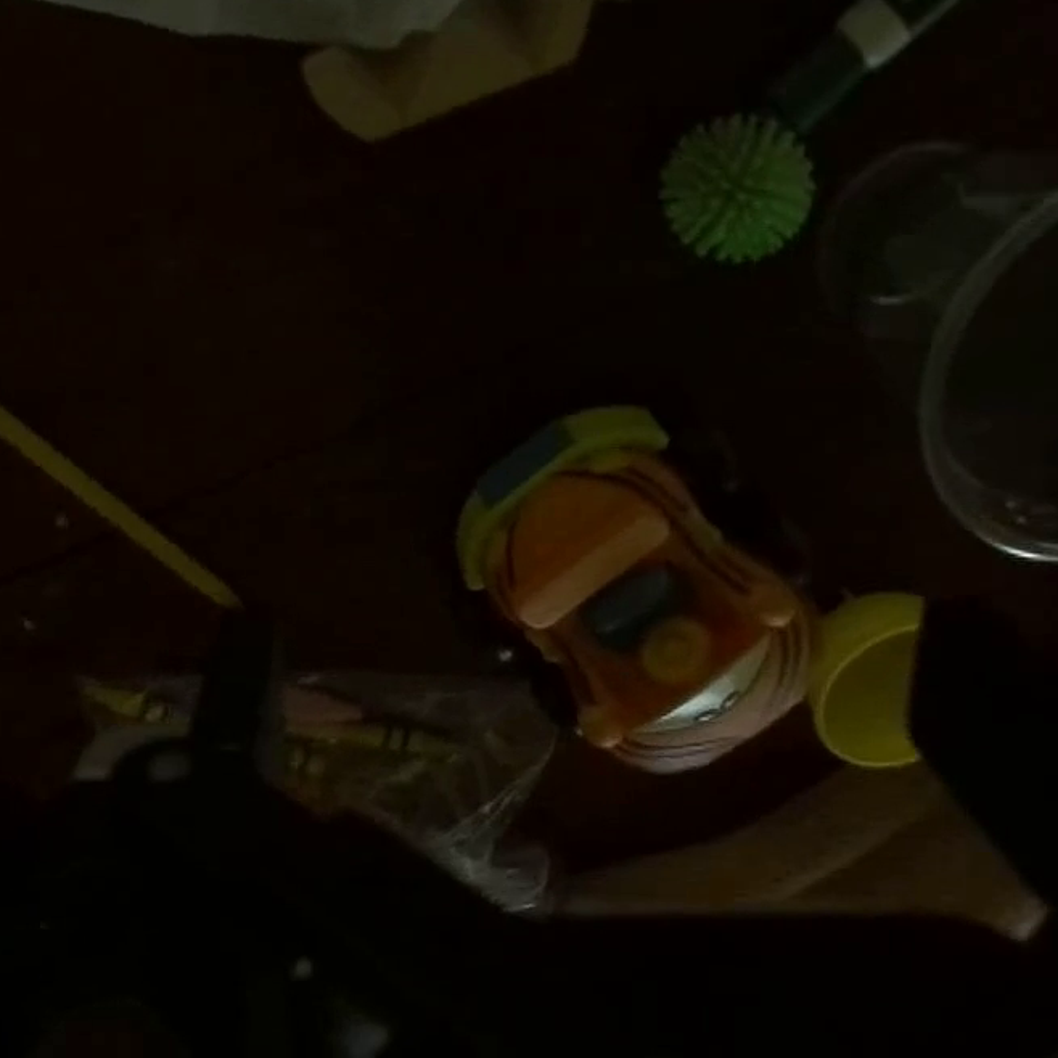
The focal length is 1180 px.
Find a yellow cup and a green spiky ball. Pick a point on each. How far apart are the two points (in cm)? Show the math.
Yellow cup: pixel (864, 679), depth ≈ 38.3 cm
Green spiky ball: pixel (738, 190), depth ≈ 31.1 cm
Difference across the image ≈ 15.4 cm
Depth difference = 38.3 − 31.1 = 7.2 cm
Total distance = √(difference across the image² + depth difference²) = √(15.4² + 7.2²) = 17.0 cm
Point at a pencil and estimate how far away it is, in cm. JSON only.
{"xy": [20, 441], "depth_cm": 34.9}
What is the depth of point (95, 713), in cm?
39.5
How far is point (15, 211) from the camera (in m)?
0.320
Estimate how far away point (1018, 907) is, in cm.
42.3
